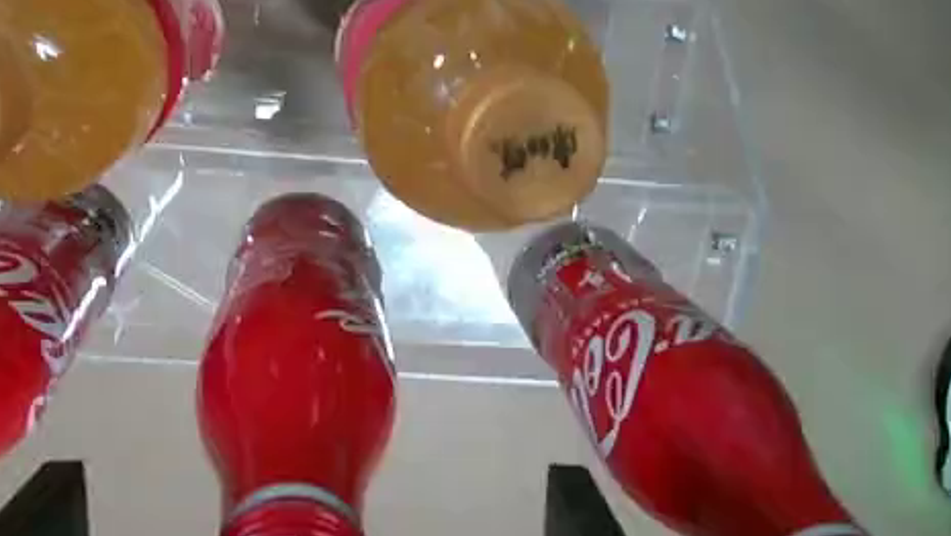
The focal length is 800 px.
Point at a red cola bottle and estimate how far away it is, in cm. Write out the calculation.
Location: (694, 424)
Edge pixels: (660, 520), (796, 412)
Span in pixels = sqrt((796 - 660)^2 + (520 - 412)^2) = 174 px
True span ≈ 4.2 cm
Distance = focal length * true span / span in pixels = 800 * 4.2 / 174 = 19.3 cm
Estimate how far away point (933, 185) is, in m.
0.478
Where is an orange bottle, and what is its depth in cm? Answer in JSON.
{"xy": [475, 91], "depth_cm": 15.5}
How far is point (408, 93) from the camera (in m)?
0.189
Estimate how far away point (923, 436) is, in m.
0.530
